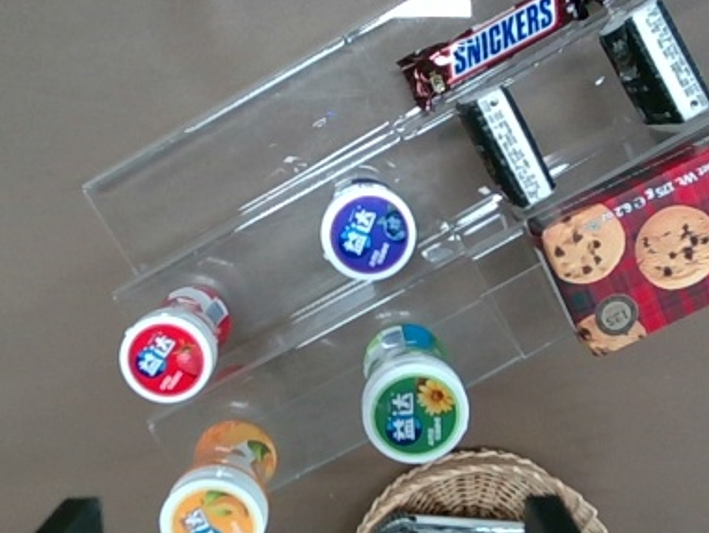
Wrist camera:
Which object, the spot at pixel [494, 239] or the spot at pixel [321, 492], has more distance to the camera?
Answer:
spot at pixel [321, 492]
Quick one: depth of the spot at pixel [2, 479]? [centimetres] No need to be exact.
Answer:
62
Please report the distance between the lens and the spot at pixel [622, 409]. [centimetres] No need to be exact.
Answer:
60
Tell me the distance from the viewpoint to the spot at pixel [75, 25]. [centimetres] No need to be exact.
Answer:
55
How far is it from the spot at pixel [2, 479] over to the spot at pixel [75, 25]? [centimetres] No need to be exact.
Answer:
37
